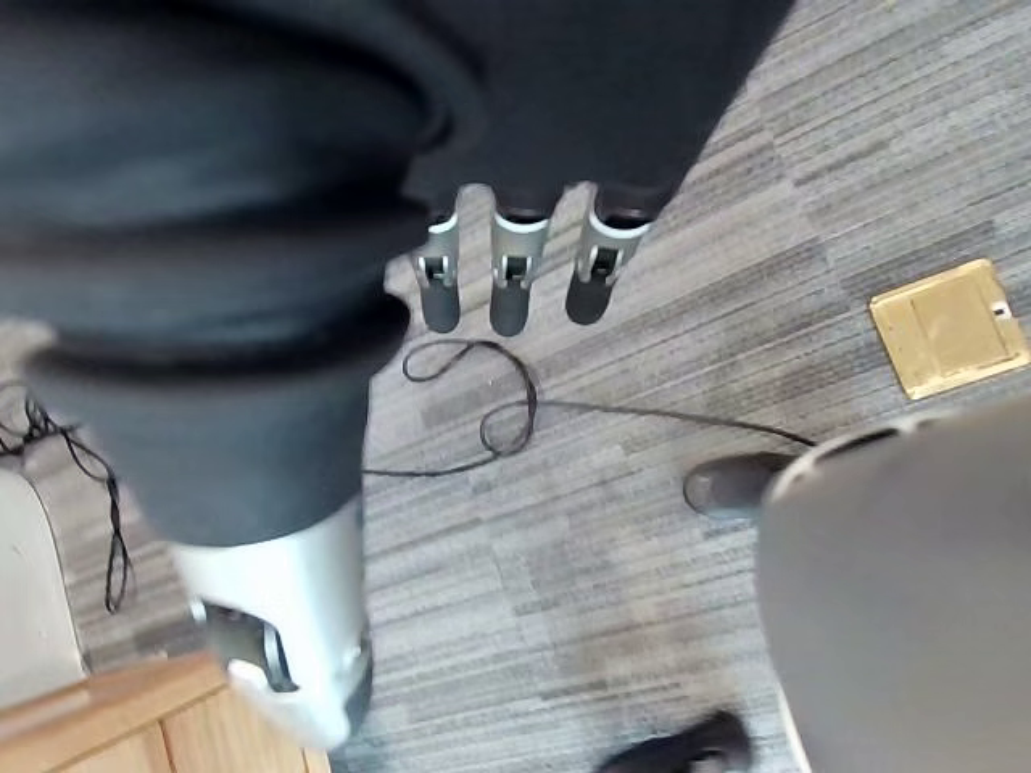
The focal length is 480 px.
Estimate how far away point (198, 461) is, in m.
0.061
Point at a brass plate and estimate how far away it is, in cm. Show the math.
Position in the image: (951, 322)
Edges: (929, 277), (968, 383)
Size in the image = √((968 - 929)² + (383 - 277)²) = 113 px
Actual size ≈ 12.2 cm
Distance = focal length × actual size / size in the image = 480 × 12.2 / 113 = 51.8 cm
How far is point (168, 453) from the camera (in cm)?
5.9
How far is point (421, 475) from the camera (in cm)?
73.4
